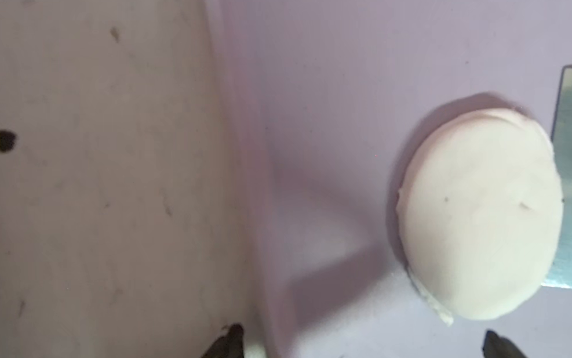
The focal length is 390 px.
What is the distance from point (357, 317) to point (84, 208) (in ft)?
0.251

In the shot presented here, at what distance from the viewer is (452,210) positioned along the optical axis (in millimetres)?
109

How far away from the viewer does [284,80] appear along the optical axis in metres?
0.097

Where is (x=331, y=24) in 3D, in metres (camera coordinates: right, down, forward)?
(0.012, -0.037, 0.095)

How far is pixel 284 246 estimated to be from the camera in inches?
4.28

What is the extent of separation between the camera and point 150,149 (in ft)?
0.318

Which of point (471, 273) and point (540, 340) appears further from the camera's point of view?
point (540, 340)

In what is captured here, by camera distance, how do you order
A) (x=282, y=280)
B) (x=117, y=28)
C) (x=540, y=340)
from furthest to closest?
(x=540, y=340) → (x=282, y=280) → (x=117, y=28)

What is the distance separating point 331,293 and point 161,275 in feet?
0.148

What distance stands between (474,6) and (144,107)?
9.0 cm

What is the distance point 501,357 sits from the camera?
81 mm

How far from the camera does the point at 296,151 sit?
0.103m

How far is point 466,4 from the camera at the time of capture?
0.328 feet

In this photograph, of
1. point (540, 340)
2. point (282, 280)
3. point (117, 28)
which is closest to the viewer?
point (117, 28)

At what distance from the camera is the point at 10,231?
9.6cm

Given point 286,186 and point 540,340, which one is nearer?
point 286,186

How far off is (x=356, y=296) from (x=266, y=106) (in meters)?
0.059

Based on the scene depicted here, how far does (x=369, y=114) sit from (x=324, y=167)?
0.018m

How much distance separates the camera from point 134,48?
0.298 feet

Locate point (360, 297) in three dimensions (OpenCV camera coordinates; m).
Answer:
(0.023, 0.033, 0.117)

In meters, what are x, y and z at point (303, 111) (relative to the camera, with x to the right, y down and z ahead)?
(0.005, -0.017, 0.100)

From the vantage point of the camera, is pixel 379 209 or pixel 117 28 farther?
pixel 379 209

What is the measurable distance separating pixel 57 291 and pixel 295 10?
0.264 feet
